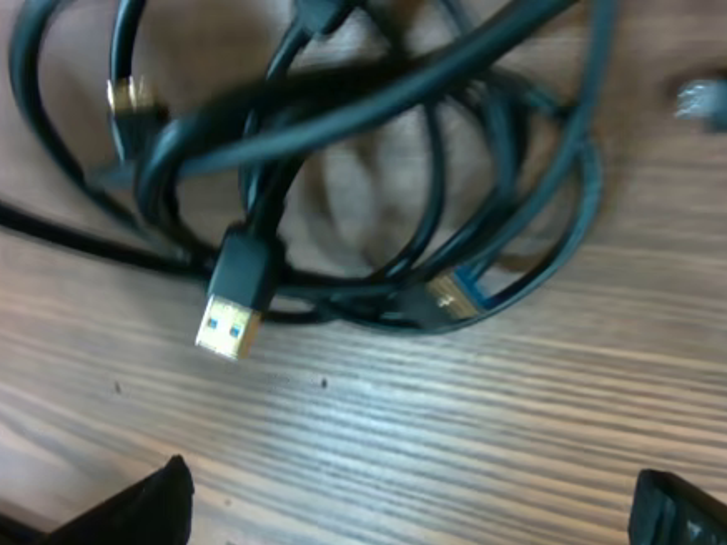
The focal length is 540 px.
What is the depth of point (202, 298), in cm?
25.3
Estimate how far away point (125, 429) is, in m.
0.323
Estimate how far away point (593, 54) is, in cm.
15.0
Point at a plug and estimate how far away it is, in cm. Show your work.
Location: (245, 281)
Endpoints: (220, 354), (259, 239)
Apparent size = sqrt((259 - 220)^2 + (354 - 239)^2) = 121 px
True size ≈ 3.0 cm
Depth = focal length * true size / apparent size = 540 * 3.0 / 121 = 13.4 cm
